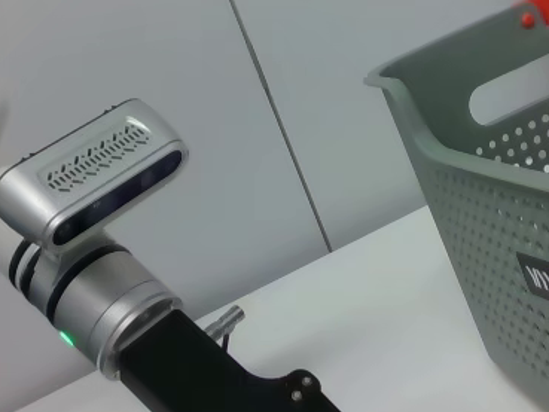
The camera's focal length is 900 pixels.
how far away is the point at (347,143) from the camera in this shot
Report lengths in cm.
87.4 cm

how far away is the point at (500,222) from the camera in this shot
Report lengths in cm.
42.5 cm

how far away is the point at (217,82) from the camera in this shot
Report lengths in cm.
82.9 cm

